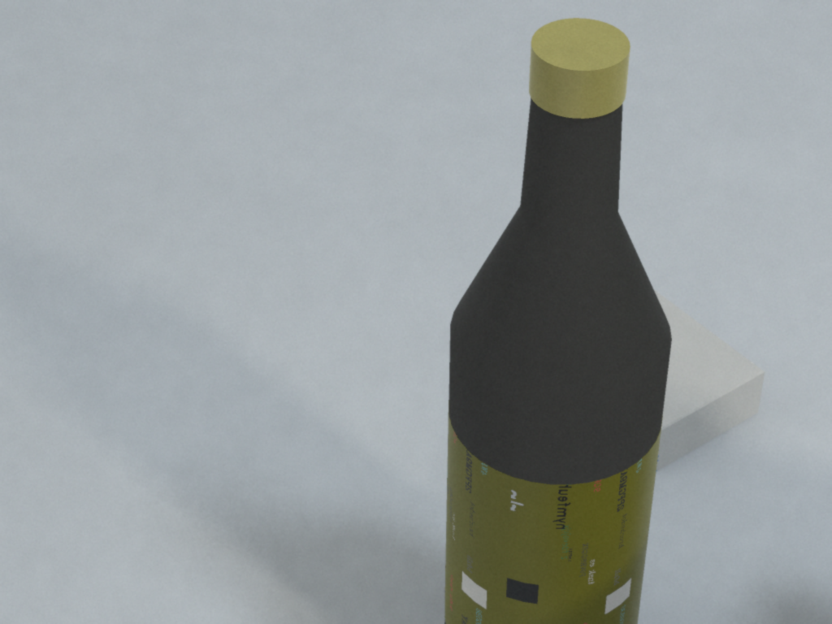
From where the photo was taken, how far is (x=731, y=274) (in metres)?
0.951

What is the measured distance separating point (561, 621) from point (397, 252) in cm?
33.3

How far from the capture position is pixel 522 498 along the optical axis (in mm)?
633

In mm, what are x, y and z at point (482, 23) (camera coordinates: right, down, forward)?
(41, -179, 1140)

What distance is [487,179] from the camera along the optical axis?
1.015 m

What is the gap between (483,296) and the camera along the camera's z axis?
610 millimetres

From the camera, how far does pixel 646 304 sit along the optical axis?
0.609 m

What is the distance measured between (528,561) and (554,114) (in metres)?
0.174

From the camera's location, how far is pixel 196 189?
1.007 meters

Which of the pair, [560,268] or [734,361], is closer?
[560,268]

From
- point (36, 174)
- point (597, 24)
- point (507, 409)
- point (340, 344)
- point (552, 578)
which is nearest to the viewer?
point (597, 24)

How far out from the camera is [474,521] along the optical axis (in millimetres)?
655

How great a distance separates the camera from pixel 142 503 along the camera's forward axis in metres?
0.825

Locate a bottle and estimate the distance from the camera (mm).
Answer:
(557, 369), 598 mm

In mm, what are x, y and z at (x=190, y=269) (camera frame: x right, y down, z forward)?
(-117, -22, 953)

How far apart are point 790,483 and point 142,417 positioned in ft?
0.992

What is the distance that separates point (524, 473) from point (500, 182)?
1.338 ft

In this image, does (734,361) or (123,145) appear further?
(123,145)
